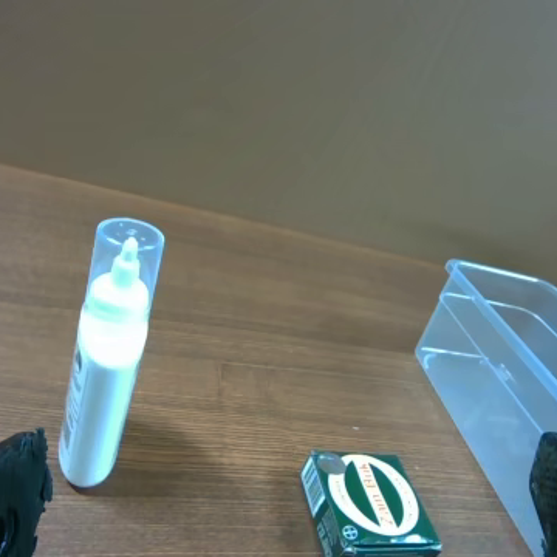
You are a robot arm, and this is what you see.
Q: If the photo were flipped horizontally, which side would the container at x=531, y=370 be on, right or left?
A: Left
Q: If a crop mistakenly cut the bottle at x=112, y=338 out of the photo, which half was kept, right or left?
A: Right
